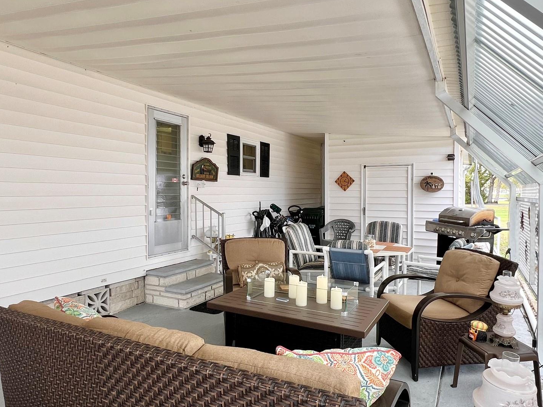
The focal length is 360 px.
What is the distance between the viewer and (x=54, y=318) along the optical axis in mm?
1866

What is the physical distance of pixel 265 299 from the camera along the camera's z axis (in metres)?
3.24

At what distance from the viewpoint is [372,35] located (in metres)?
2.95

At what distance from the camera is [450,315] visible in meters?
3.21

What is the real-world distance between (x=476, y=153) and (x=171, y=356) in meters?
8.15

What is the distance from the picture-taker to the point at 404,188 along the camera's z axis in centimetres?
803

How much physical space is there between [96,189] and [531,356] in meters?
4.67

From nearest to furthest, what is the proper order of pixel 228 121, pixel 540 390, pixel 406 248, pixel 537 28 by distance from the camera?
1. pixel 537 28
2. pixel 540 390
3. pixel 406 248
4. pixel 228 121

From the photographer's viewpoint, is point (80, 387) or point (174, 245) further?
point (174, 245)

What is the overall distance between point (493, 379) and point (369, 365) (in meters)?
0.46

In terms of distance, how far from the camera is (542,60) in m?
2.25

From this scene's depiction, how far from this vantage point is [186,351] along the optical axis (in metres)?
1.48

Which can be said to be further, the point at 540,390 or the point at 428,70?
the point at 428,70

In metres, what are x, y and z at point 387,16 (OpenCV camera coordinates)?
(0.83, -1.34, 2.63)

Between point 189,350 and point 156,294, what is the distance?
397 cm

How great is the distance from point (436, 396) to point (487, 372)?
5.50ft

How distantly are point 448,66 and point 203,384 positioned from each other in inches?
153

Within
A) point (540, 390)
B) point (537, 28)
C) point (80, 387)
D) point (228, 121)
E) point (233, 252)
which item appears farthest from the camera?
point (228, 121)

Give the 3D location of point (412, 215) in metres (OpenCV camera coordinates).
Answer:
(3.10, 0.26, 7.95)

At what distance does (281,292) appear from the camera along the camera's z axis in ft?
11.3

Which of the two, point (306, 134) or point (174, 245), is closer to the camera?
point (174, 245)

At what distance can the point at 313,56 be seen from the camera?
3.44m

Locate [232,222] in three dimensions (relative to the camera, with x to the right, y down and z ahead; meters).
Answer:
(-0.77, 0.37, 7.16)
